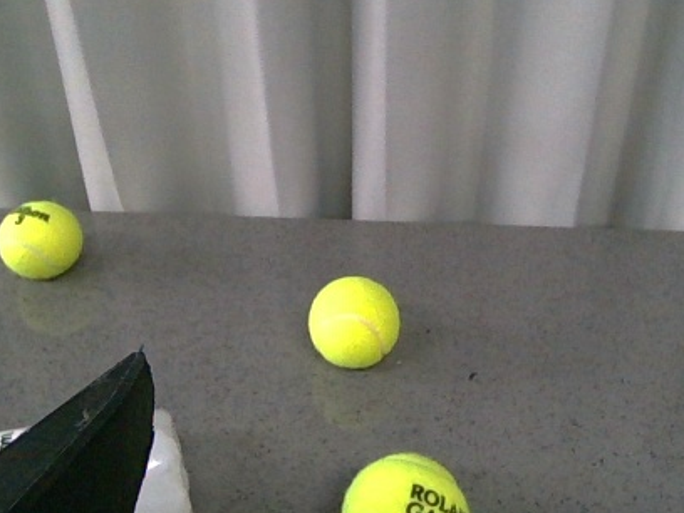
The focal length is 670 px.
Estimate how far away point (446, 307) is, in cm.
57.0
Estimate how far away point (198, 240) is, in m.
0.666
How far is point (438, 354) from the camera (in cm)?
51.7
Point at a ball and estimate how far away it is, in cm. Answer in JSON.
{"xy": [352, 310], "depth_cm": 47.1}
